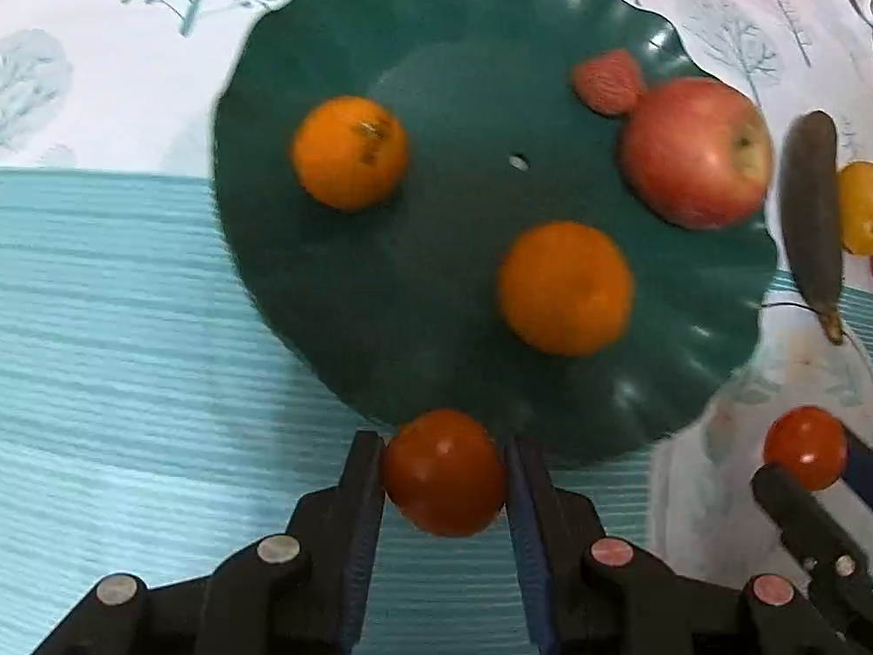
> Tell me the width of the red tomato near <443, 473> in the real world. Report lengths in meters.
0.026 m
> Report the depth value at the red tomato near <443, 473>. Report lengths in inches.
4.3 in
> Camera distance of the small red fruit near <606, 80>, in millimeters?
211 mm
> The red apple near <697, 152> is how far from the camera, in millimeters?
178 mm
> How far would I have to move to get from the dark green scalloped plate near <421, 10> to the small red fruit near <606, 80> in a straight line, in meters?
0.090 m
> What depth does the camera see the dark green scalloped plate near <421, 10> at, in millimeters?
221 mm
